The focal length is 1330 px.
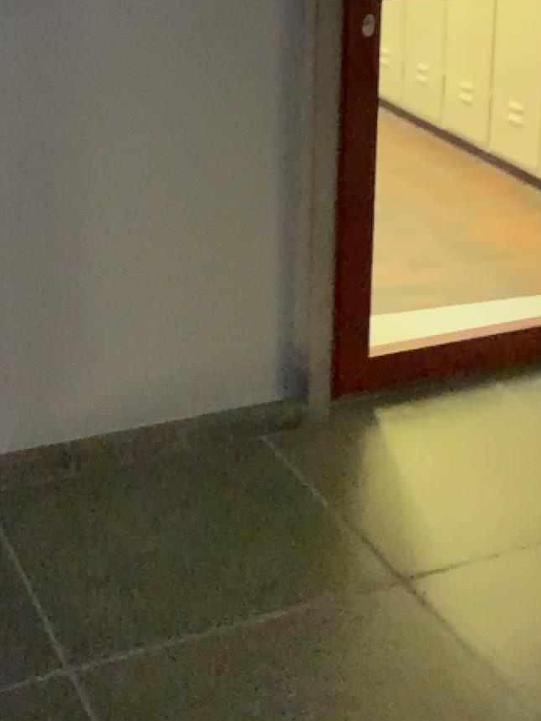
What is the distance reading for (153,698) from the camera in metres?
2.33

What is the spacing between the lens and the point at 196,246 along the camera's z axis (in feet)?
9.78

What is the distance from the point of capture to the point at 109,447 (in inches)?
122

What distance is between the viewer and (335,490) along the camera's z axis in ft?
9.78

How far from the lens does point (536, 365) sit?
3559 millimetres

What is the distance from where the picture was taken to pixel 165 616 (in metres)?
2.55

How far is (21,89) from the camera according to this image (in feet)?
8.74

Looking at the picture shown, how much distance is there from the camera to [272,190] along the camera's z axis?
9.88 ft

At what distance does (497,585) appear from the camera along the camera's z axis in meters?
2.65
